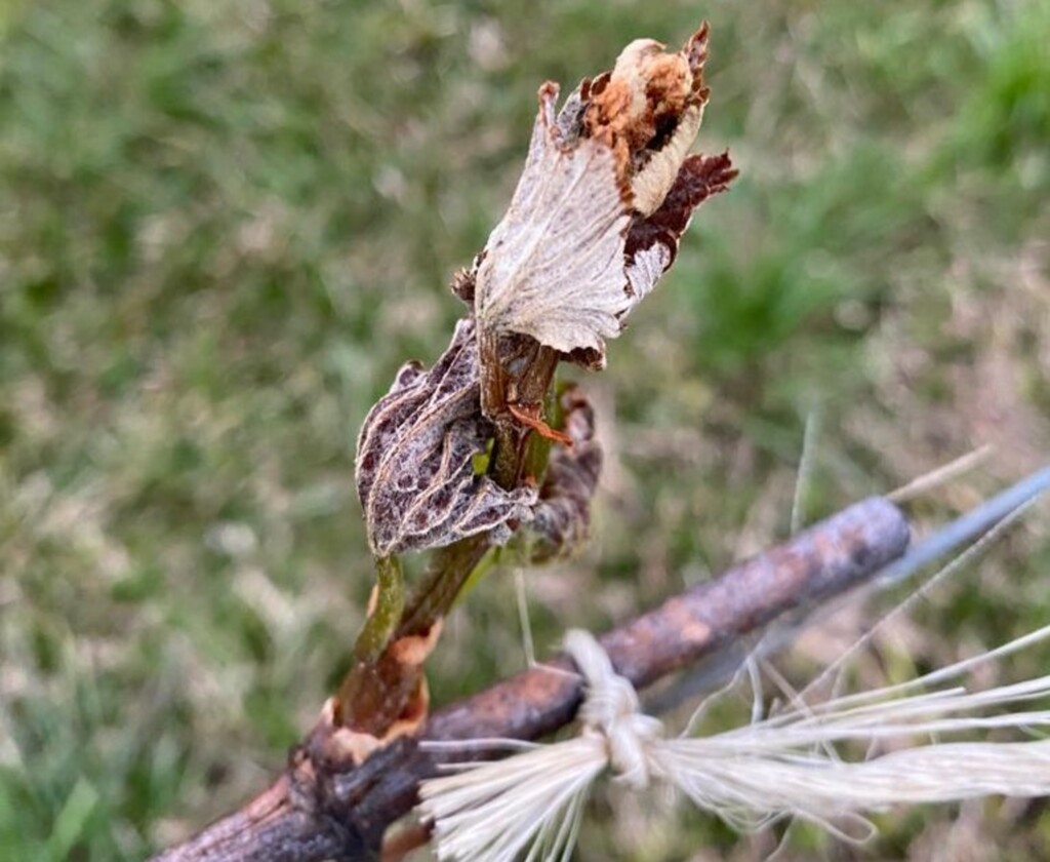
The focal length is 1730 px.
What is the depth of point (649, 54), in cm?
16.0
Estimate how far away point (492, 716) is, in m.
0.215
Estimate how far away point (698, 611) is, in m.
0.225
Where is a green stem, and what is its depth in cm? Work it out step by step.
Pixel: (382, 611)
Edges: (368, 660), (396, 557)
Span in the image = √((396 - 368)² + (660 - 557)²) = 107 px
Physical span ≈ 1.2 cm
Depth = focal length · physical span / span in the image = 1730 · 1.2 / 107 = 19.4 cm
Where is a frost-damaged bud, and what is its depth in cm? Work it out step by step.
Pixel: (598, 204)
Edges: (487, 413), (704, 25)
Span in the image = √((704 - 487)² + (413 - 25)²) = 445 px
Physical span ≈ 4.1 cm
Depth = focal length · physical span / span in the image = 1730 · 4.1 / 445 = 15.9 cm
